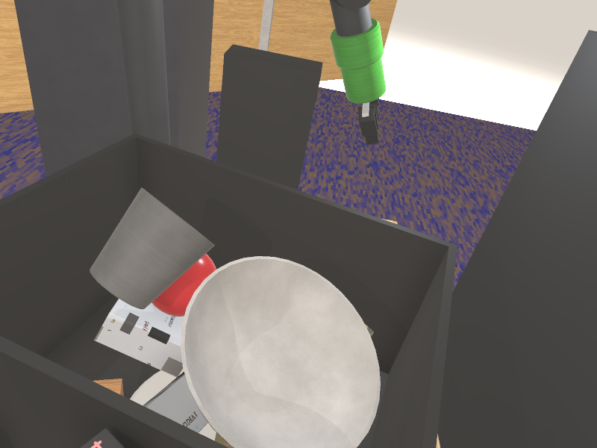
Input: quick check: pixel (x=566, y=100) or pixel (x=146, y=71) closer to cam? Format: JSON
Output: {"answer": "pixel (x=146, y=71)"}
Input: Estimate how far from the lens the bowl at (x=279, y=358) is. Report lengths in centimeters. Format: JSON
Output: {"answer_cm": 39.1}
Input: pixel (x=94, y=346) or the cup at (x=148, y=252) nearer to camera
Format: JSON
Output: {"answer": "cup at (x=148, y=252)"}
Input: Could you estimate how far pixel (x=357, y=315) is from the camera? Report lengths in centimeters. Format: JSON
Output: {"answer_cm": 40.5}
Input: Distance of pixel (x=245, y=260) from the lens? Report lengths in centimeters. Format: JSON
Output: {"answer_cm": 38.2}
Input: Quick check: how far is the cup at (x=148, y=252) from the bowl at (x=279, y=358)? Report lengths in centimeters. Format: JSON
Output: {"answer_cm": 14.9}
